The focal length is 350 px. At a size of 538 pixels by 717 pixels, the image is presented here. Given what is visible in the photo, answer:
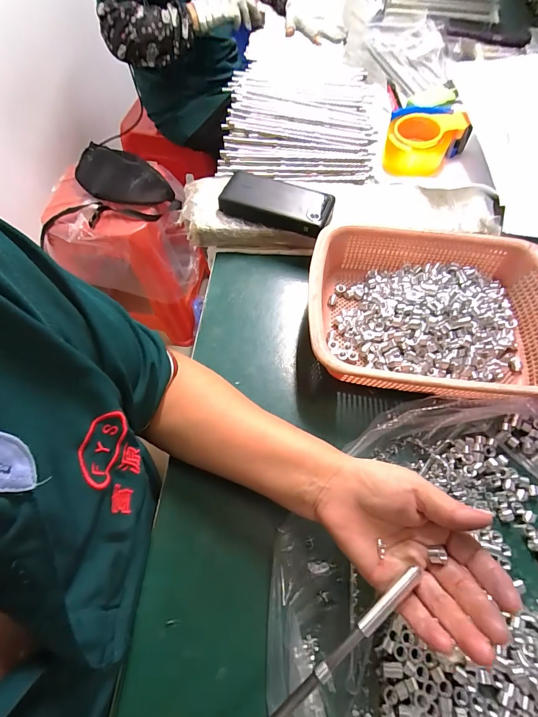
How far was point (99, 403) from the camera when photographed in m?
0.221

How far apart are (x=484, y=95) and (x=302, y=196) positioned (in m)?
0.456

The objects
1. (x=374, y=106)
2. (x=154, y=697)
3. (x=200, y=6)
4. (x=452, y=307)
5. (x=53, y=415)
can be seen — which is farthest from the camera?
(x=200, y=6)

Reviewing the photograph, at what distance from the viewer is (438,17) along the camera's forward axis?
80.3 cm

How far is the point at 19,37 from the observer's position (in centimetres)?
84.6

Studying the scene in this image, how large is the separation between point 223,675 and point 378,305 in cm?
40.2

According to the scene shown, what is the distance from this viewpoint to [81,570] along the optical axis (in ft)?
0.656

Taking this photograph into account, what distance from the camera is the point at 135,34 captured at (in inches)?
28.11

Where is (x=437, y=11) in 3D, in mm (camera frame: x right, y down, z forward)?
(391, -806, 802)

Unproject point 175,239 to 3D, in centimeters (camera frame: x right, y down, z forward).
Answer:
(-27.9, -35.6, 105.1)

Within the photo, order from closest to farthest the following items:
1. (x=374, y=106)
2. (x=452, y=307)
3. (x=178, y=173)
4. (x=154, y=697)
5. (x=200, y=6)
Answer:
(x=154, y=697), (x=452, y=307), (x=374, y=106), (x=200, y=6), (x=178, y=173)

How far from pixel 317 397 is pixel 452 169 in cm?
49.1

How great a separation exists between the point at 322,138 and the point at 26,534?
61.9 centimetres

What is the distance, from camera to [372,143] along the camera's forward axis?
574 millimetres

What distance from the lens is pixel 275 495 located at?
312 millimetres

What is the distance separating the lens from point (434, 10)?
0.793 metres

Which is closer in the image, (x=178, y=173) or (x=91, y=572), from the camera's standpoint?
(x=91, y=572)

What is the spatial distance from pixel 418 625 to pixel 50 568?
24.1 cm

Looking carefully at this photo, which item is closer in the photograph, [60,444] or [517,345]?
[60,444]

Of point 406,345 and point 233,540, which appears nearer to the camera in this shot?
point 233,540

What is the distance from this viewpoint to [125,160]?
2.917ft

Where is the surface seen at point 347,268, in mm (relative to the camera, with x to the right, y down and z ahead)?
(111, -127, 494)

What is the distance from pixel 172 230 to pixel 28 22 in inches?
21.33
